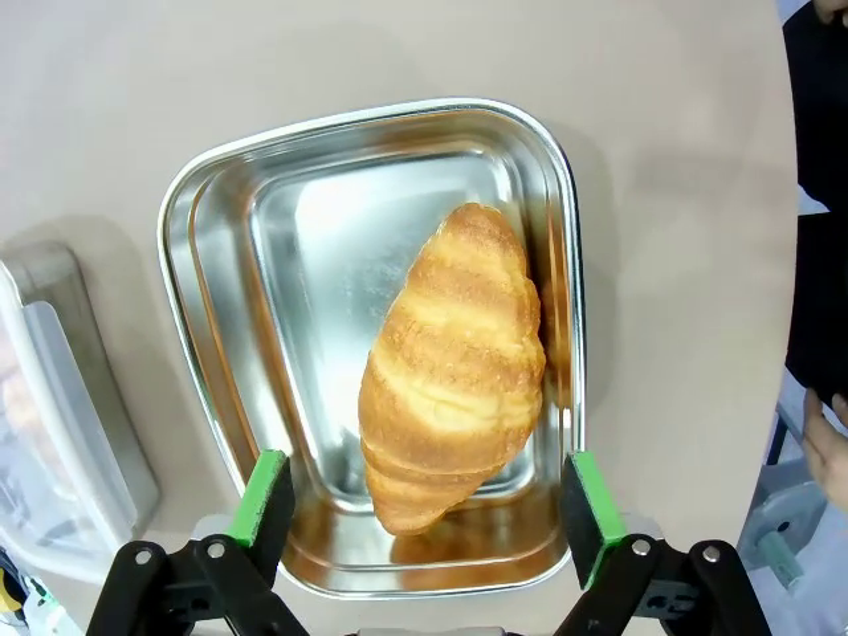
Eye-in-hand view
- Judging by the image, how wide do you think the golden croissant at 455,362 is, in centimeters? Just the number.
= 6.3
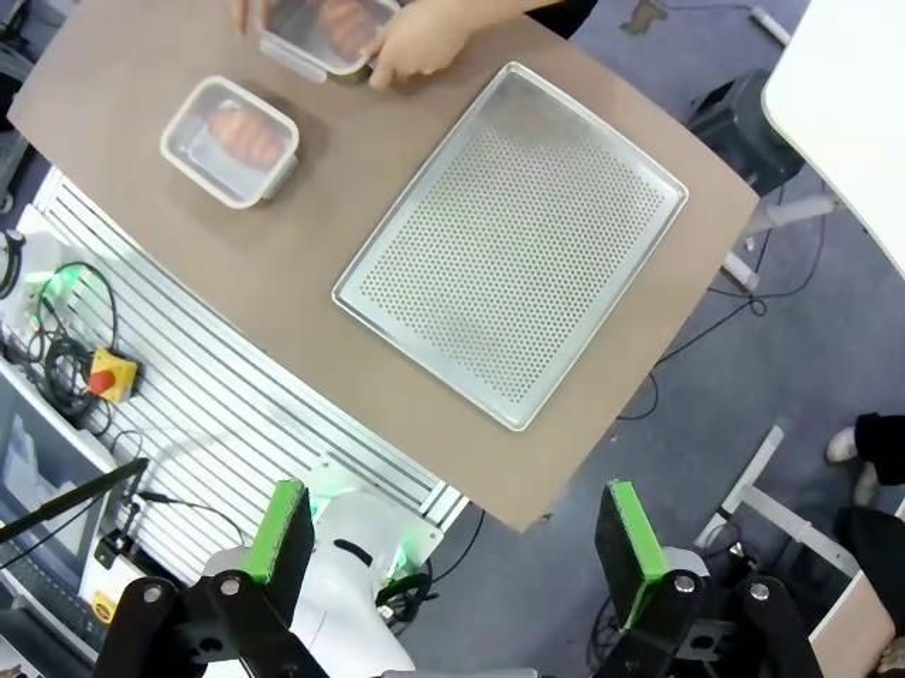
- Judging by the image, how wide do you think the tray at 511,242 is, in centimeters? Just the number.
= 30.7
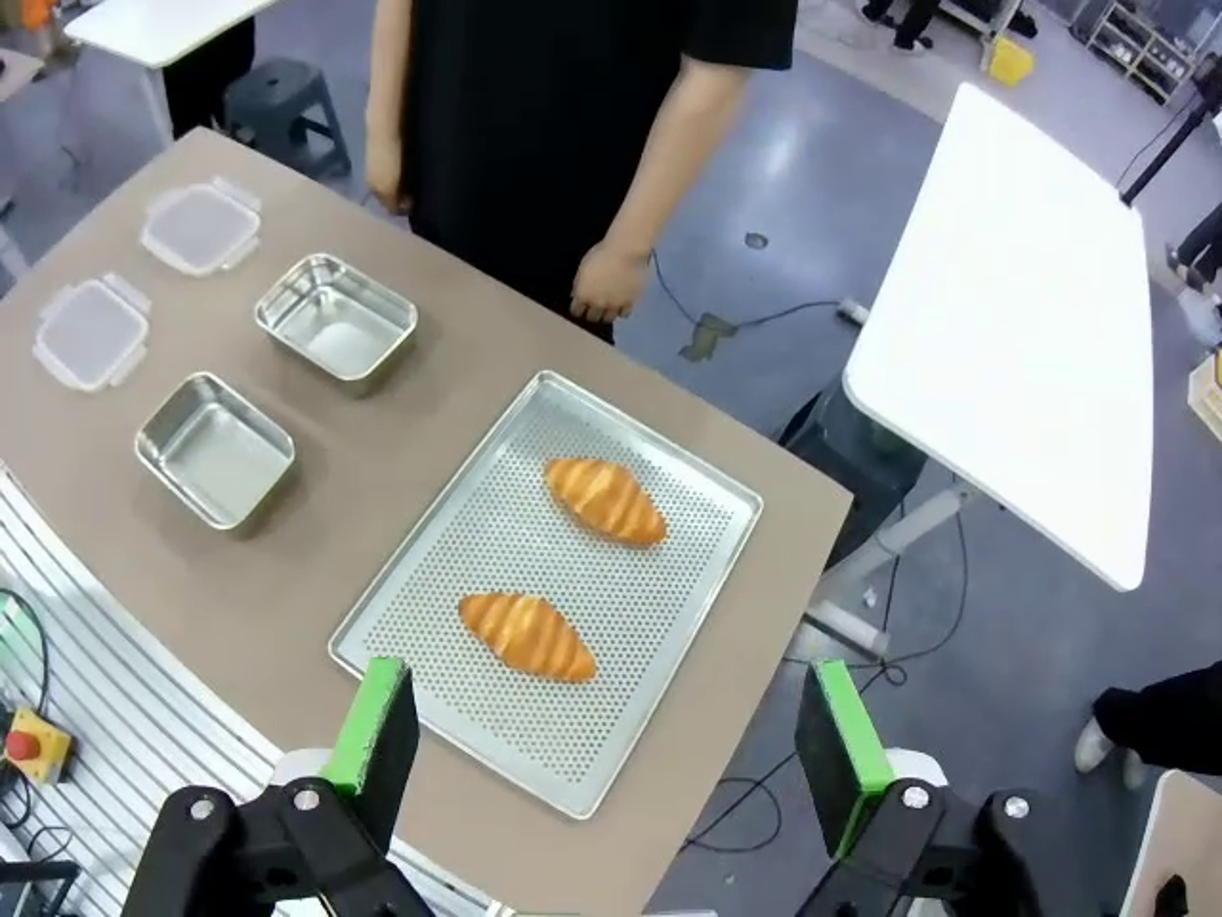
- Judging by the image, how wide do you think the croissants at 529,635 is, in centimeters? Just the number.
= 7.0
